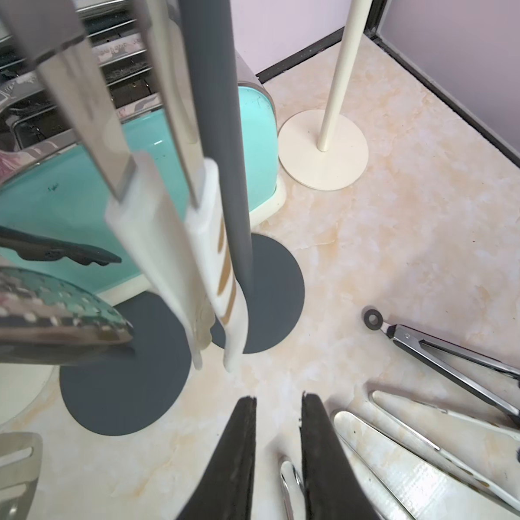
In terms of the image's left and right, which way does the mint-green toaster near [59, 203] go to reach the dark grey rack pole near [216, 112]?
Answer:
right
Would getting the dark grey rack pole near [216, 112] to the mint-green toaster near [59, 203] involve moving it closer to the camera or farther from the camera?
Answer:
farther
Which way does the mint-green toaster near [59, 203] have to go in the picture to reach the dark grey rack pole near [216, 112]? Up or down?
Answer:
up
